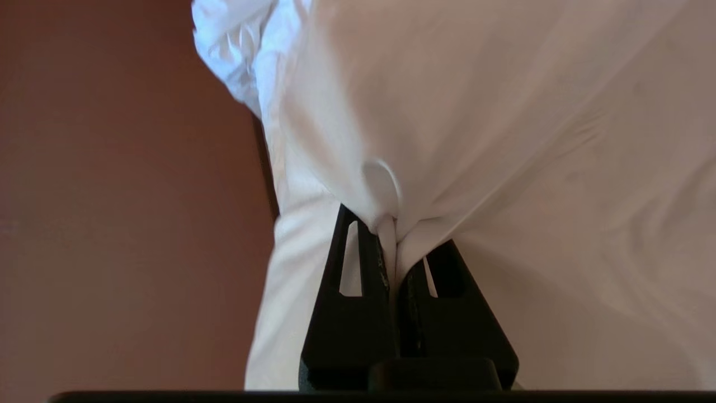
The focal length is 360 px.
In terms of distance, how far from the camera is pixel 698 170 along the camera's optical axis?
12.29 inches

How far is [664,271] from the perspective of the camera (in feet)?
1.055

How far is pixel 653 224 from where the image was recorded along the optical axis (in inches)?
13.01

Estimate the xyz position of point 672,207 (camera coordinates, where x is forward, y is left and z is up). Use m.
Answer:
(0.322, -0.285, -0.005)

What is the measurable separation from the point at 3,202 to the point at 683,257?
1536 mm

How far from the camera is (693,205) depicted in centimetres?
31.2

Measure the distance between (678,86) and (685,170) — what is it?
7.8 cm

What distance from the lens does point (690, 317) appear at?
306 millimetres

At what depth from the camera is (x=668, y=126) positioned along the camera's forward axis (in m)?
0.329

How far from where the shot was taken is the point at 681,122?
324 mm

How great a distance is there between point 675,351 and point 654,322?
2.6 centimetres

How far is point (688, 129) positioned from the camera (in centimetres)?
32.1

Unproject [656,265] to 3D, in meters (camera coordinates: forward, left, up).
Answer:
(0.326, -0.274, -0.058)

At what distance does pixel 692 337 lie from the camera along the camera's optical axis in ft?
0.996

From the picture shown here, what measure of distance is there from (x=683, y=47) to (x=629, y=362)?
0.294 metres

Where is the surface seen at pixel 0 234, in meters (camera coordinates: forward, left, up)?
(1.022, 1.028, -0.092)

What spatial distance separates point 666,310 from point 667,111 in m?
0.183
